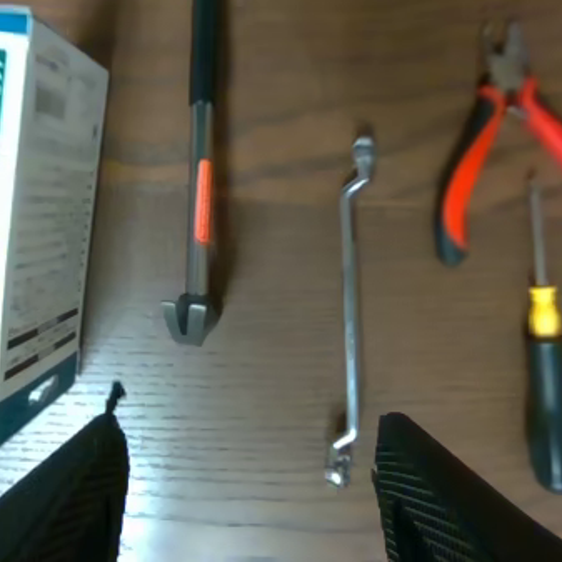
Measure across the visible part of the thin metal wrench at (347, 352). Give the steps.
Physical size ≈ 16.8 cm
Edge pixels: (340, 487), (360, 131)
Apparent size = sqrt((360 - 340)^2 + (487 - 131)^2) = 357 px
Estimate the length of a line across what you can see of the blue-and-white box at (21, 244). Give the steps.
Physical size ≈ 14.6 cm
Edge pixels: (5, 440), (40, 21)
Apparent size = sqrt((40 - 5)^2 + (440 - 21)^2) = 420 px
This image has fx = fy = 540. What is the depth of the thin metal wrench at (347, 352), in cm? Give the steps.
Depth = focal length * physical size / apparent size = 540 * 16.8 / 357 = 25.4 cm
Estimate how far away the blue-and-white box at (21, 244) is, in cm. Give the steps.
Depth = focal length * physical size / apparent size = 540 * 14.6 / 420 = 18.8 cm
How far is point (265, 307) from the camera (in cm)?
26.0
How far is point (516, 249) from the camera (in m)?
0.259
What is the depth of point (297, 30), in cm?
24.7
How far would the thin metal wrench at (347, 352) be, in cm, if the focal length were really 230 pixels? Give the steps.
Depth = focal length * physical size / apparent size = 230 * 16.8 / 357 = 10.8 cm
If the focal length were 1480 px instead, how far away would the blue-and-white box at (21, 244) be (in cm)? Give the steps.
Depth = focal length * physical size / apparent size = 1480 * 14.6 / 420 = 51.4 cm
